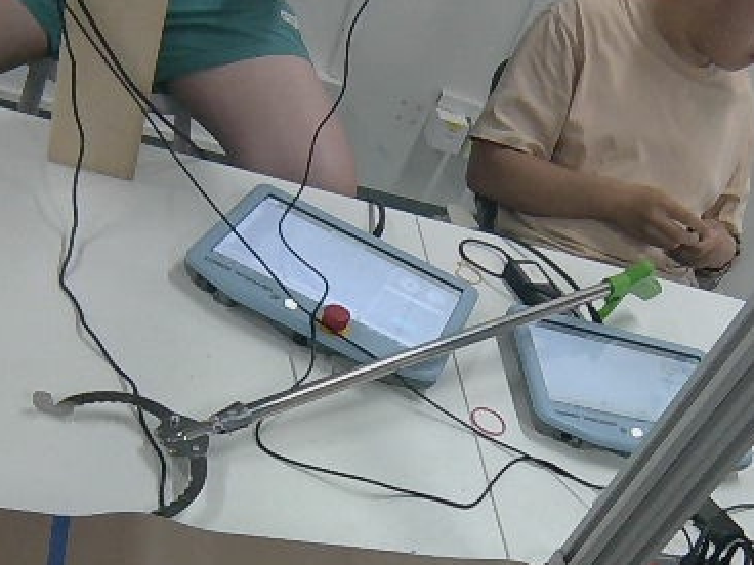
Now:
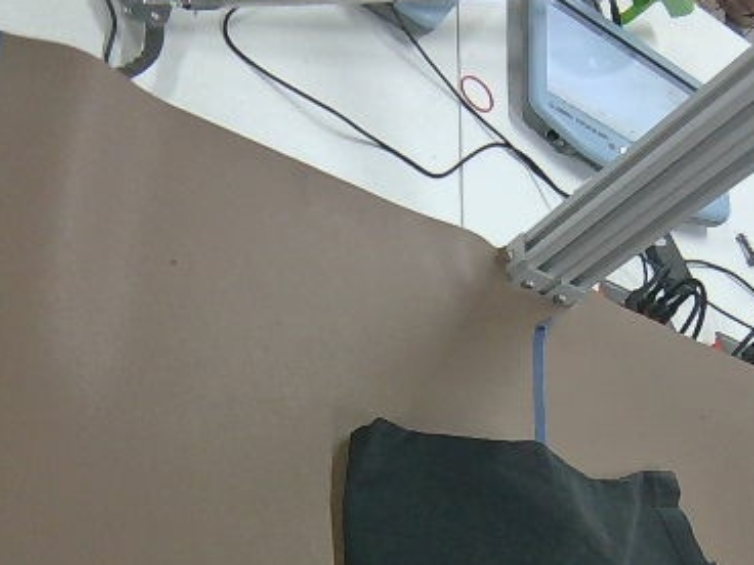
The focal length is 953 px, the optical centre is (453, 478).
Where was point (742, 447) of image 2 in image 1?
out of view
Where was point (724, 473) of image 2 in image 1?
out of view
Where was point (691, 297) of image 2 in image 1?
[740, 549]
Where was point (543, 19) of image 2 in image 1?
[530, 340]
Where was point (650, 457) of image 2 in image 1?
out of view
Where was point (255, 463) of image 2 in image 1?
out of view
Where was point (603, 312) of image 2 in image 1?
out of view
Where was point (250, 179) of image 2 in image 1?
out of view
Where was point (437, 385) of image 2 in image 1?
out of view
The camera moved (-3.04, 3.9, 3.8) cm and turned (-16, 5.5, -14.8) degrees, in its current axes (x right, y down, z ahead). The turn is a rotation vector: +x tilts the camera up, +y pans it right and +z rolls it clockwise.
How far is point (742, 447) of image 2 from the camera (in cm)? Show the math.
Match in image 1: out of view, so can't triangulate
Depth ~ 83.7 cm
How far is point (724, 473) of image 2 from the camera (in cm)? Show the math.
Match in image 1: out of view, so can't triangulate
Depth ~ 80.7 cm
